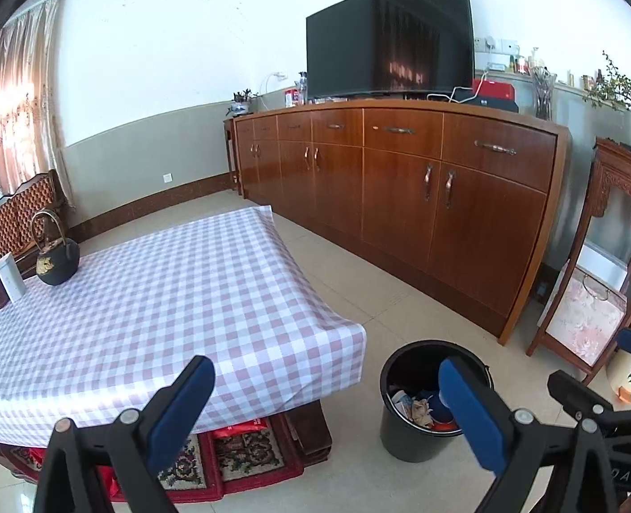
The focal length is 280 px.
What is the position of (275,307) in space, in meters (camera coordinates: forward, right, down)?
(0.358, -0.053, 0.068)

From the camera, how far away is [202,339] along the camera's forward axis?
0.31 m

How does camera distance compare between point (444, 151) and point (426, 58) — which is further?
point (426, 58)

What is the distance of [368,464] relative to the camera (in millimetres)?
512

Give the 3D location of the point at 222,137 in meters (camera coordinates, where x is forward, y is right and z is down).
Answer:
(2.572, -0.969, -1.257)

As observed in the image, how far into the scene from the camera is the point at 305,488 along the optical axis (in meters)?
0.46

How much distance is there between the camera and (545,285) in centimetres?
93.4

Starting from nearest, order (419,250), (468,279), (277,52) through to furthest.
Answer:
(468,279), (419,250), (277,52)

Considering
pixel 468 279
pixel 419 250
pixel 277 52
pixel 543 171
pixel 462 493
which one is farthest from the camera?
pixel 277 52

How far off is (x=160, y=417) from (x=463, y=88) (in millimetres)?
1258

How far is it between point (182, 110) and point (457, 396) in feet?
9.70

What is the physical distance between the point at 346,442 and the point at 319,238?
1.18 metres

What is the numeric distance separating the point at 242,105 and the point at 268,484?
109.98 inches

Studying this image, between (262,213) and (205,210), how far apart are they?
70.22 inches

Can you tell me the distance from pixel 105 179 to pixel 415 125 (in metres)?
2.68

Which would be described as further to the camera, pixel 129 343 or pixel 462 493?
pixel 462 493

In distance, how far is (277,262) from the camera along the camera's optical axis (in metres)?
0.46

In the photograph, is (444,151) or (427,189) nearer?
(444,151)

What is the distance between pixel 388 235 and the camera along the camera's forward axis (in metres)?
1.16

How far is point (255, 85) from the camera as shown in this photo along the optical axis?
242.7cm

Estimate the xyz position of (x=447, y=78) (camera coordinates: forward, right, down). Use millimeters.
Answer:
(878, 544, -772)

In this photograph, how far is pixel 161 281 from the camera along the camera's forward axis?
0.44 meters

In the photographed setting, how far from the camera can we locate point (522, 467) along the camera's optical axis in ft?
0.12
